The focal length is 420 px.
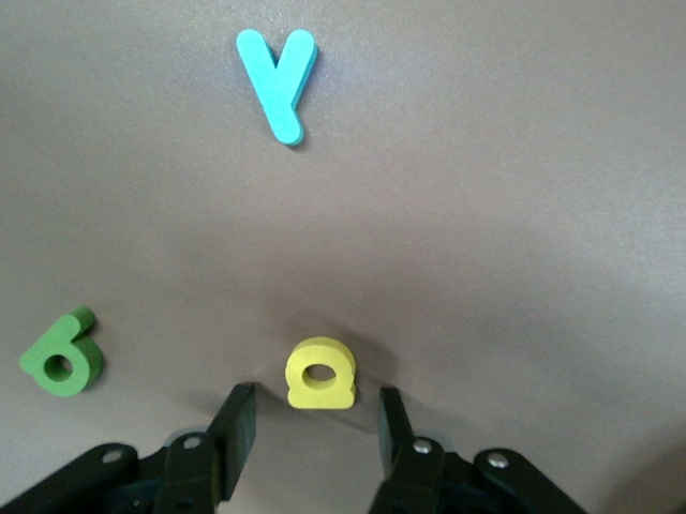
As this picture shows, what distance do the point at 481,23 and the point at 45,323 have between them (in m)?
0.188

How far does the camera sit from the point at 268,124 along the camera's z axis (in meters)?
0.136

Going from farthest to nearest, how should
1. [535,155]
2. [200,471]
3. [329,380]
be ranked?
[329,380], [535,155], [200,471]

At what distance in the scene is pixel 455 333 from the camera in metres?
0.147

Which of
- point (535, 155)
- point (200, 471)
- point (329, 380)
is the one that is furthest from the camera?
point (329, 380)

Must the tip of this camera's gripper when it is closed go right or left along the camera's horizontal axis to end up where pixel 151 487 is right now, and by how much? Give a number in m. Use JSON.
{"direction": "left", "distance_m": 0.038}

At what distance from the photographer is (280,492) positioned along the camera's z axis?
16.7cm

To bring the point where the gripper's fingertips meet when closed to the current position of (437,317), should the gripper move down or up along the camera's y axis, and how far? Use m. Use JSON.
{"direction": "up", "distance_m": 0.039}

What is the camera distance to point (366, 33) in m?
0.128

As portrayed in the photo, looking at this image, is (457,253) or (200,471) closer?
(200,471)

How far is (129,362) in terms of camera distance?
0.159 m

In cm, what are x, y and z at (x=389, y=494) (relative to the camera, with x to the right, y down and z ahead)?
(1.0, 5.1, 8.9)

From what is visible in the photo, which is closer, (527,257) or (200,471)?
(200,471)

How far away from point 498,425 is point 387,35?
0.464 feet

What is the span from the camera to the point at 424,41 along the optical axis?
127 millimetres

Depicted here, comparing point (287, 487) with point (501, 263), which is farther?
point (287, 487)

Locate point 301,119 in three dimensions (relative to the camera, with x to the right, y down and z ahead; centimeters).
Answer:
(-1.4, -4.6, 13.5)

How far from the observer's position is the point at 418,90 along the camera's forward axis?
0.429 feet

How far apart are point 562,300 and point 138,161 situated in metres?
0.154

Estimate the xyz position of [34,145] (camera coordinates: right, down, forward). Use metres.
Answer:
(-0.108, -0.040, 0.143)

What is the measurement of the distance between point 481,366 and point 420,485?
65 millimetres

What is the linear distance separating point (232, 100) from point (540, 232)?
111mm

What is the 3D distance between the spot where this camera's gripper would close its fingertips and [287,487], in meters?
0.035

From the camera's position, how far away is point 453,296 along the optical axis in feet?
0.474

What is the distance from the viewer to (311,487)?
165 millimetres

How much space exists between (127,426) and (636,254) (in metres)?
0.199

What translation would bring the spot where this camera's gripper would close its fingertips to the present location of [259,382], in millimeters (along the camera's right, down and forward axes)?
(-22, -13, -7)
